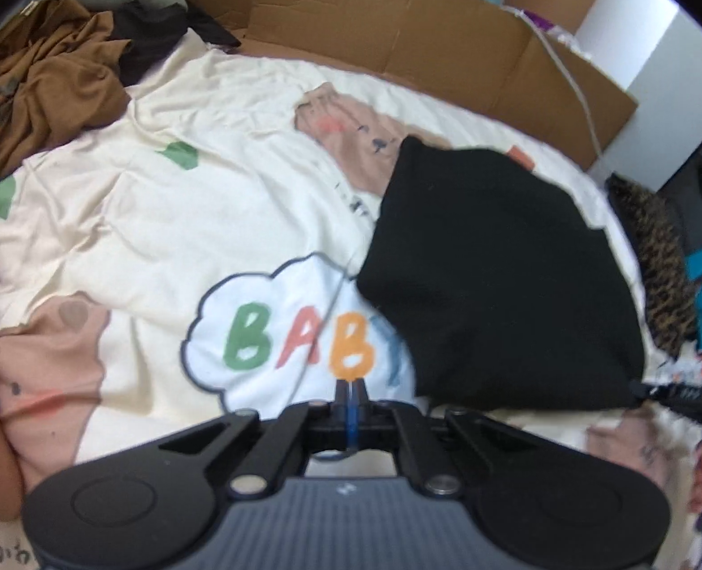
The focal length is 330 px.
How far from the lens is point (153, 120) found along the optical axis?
0.913ft

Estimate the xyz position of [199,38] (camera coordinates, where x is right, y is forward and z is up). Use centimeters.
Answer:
(-21.5, 34.6, 36.1)

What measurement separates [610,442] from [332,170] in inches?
14.29

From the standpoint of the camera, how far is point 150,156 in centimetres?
25.6

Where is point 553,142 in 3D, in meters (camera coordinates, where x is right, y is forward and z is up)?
(0.387, 0.512, 0.280)

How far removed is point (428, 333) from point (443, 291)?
3.1 cm

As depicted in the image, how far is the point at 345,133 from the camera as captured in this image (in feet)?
1.088

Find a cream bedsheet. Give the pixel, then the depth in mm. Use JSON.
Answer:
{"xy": [180, 226], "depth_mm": 228}

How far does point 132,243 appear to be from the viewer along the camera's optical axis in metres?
0.211

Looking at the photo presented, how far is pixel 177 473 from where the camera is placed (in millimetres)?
54

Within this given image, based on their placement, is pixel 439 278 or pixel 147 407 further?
pixel 439 278

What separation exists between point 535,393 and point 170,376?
23.5 centimetres

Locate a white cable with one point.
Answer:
(569, 78)

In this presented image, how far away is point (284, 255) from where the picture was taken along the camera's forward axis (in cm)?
23.4

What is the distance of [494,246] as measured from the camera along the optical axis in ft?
0.832

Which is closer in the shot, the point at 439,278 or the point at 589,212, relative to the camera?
the point at 439,278

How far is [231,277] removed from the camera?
0.710 ft

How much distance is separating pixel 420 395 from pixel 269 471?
5.92 inches

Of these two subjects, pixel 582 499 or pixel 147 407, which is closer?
pixel 582 499
